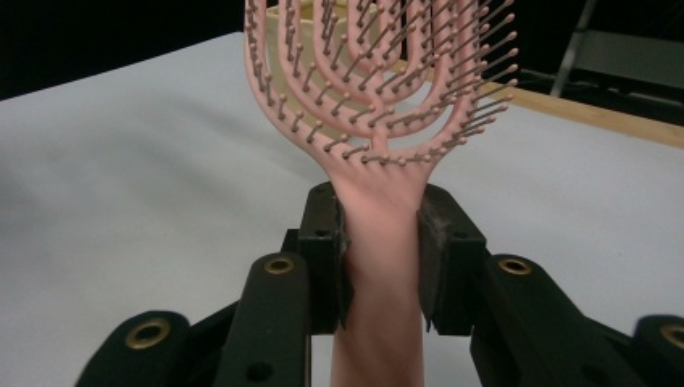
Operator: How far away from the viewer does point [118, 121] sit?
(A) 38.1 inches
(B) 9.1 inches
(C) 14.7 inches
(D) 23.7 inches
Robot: C
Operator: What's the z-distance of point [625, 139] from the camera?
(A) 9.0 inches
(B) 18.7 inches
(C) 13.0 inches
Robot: C
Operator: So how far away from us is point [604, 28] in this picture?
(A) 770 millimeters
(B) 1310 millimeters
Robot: B
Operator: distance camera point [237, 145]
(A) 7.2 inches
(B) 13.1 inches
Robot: B
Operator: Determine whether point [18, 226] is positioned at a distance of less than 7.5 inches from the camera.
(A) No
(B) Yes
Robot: A
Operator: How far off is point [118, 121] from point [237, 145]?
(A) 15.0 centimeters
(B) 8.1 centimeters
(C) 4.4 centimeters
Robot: A
